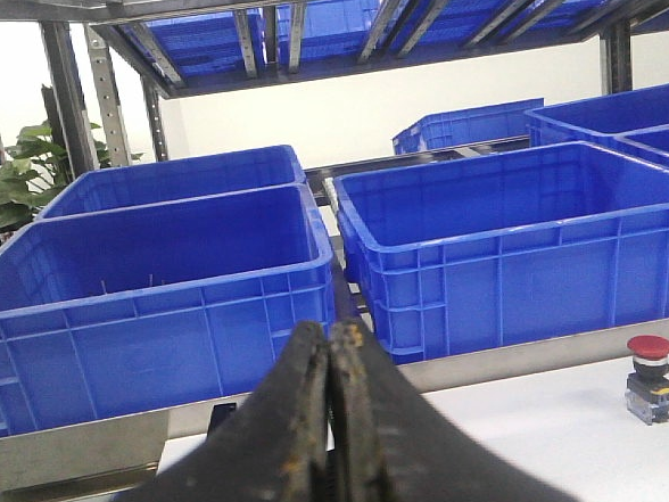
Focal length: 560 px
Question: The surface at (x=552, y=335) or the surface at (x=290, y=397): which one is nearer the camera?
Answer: the surface at (x=290, y=397)

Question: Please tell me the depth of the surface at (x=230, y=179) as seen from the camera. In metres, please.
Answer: around 1.172 m

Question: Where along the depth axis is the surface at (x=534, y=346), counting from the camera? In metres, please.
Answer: around 0.670 m

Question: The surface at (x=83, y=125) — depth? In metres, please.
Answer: around 1.282 m

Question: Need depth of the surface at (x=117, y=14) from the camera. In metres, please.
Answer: around 1.207 m

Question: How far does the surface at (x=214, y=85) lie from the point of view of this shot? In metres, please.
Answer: around 2.374 m

